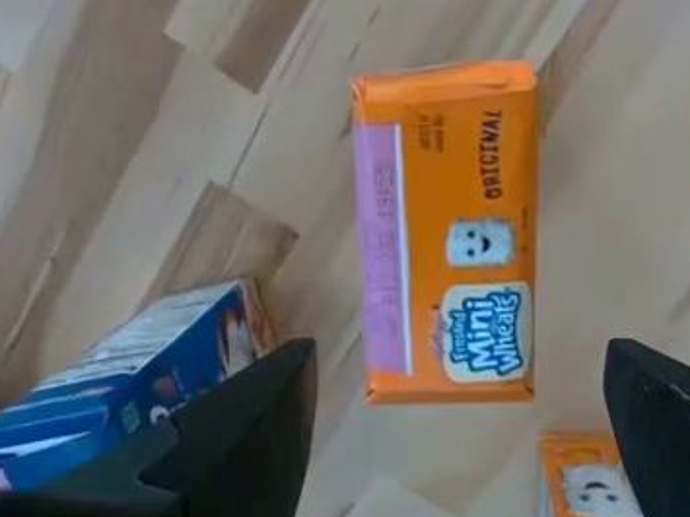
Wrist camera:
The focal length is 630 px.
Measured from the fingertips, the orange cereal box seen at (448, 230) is 3 centimetres away.
